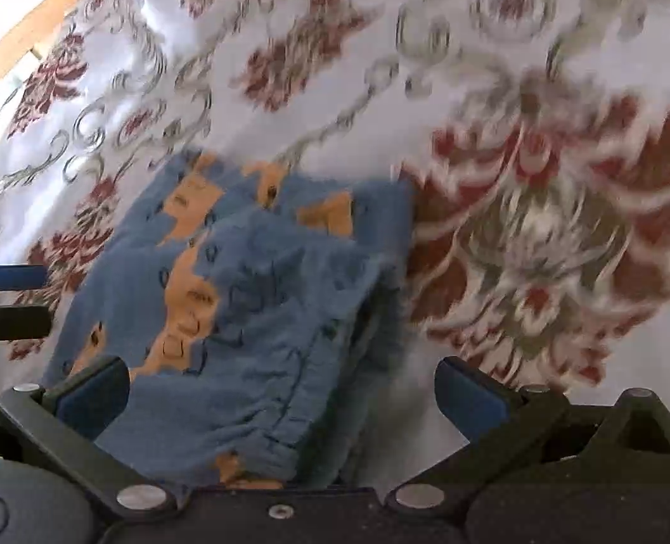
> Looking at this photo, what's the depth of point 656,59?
17.7 centimeters
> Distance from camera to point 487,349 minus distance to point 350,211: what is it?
-5.3 centimeters
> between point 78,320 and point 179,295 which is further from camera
point 78,320
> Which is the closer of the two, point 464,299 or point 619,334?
point 619,334
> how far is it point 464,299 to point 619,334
6.4 centimeters
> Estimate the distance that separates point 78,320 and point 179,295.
11.2 centimeters
